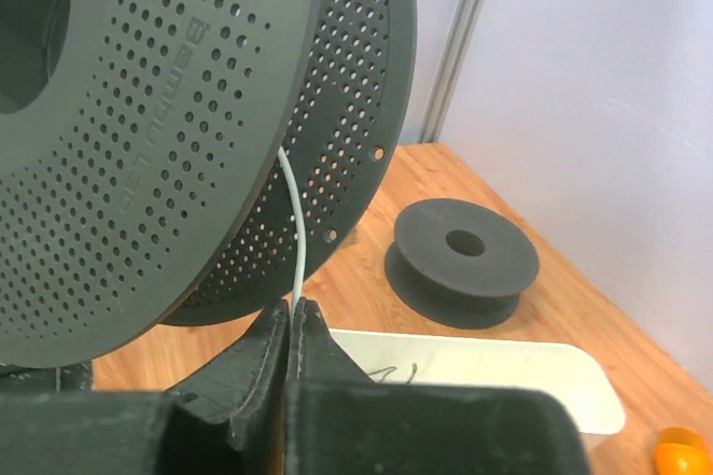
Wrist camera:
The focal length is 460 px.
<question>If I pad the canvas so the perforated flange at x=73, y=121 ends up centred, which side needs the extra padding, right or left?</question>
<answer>left</answer>
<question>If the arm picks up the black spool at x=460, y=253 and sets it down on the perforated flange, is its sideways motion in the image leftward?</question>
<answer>yes</answer>
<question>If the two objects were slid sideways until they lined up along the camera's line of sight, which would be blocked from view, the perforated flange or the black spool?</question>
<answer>the black spool</answer>
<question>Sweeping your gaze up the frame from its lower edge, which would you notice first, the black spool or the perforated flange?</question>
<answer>the black spool</answer>
